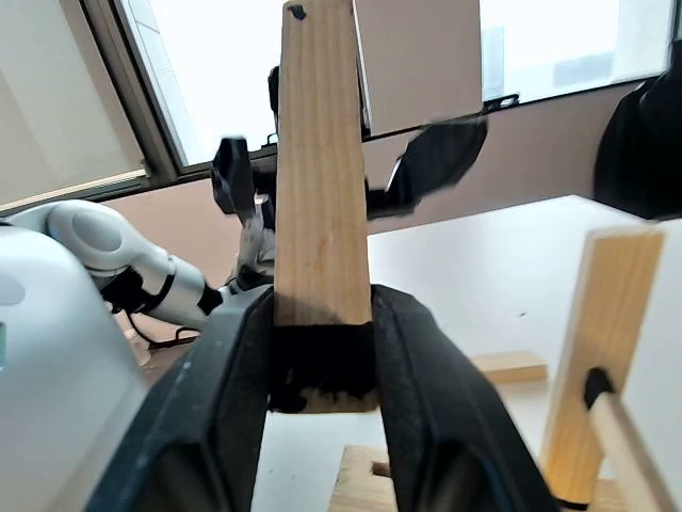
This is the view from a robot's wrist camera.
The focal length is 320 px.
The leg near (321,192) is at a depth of 104 mm.
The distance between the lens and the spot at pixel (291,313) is 92 mm.
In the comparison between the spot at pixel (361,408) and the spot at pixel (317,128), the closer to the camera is the spot at pixel (361,408).
